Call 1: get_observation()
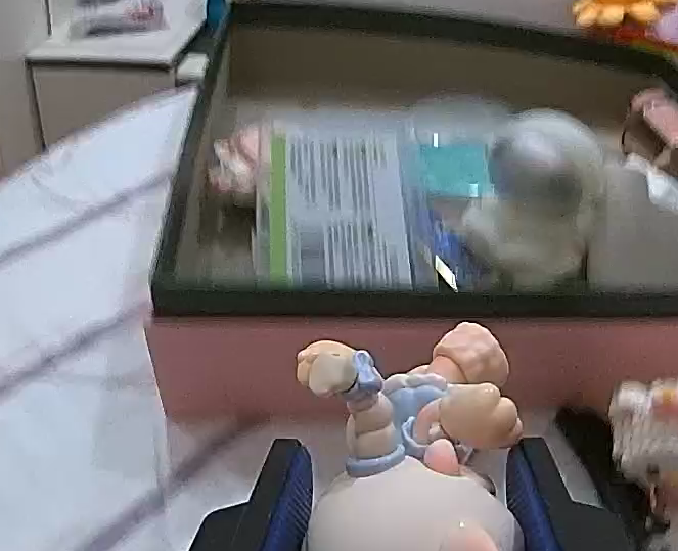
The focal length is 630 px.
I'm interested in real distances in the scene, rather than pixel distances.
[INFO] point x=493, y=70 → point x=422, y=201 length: 19 cm
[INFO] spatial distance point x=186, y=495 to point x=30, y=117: 113 cm
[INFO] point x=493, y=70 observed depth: 36 cm
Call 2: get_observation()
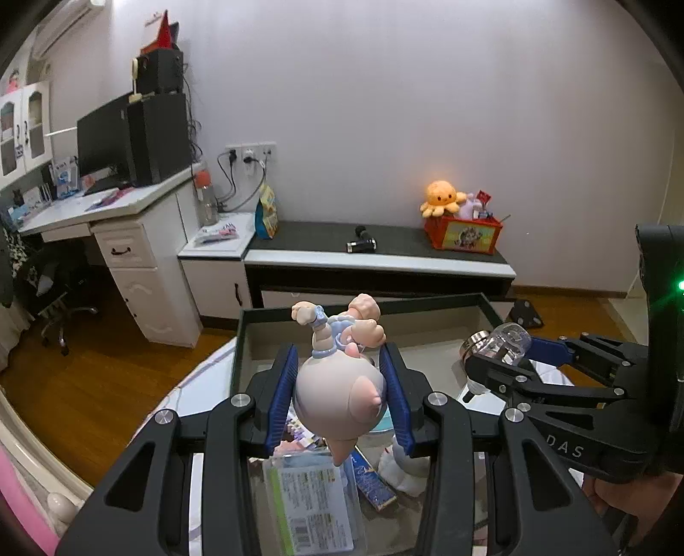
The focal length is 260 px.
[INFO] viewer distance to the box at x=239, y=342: 22 cm
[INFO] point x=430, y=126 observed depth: 100 cm
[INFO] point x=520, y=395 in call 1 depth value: 20 cm
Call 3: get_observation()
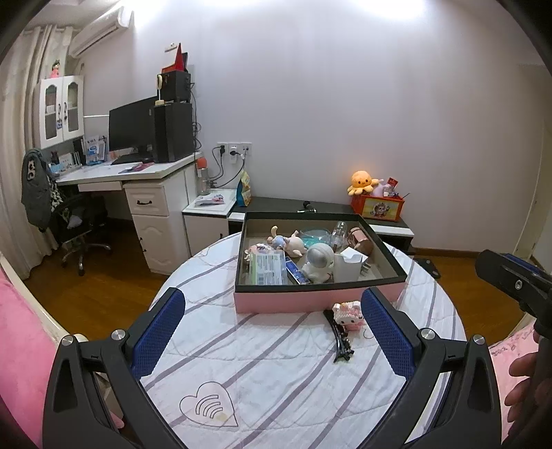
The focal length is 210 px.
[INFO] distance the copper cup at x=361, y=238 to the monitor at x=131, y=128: 164 cm
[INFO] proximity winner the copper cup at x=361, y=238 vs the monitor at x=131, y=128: The copper cup
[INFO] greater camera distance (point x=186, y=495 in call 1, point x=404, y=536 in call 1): Point x=186, y=495 in call 1
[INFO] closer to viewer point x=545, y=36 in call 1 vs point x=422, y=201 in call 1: Point x=422, y=201 in call 1
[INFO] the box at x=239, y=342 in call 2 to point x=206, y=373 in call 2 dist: 7 cm
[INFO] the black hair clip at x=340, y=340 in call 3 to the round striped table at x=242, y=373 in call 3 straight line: 14 cm
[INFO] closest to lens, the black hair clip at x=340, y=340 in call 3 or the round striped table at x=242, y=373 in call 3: The round striped table
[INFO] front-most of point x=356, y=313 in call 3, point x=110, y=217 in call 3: Point x=356, y=313 in call 3
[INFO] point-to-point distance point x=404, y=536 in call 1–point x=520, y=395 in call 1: 12 cm
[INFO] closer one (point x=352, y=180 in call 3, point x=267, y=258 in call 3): Point x=267, y=258 in call 3
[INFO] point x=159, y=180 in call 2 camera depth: 81 cm
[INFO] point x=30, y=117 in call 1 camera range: 109 cm
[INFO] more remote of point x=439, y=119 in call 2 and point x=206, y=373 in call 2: Point x=439, y=119 in call 2
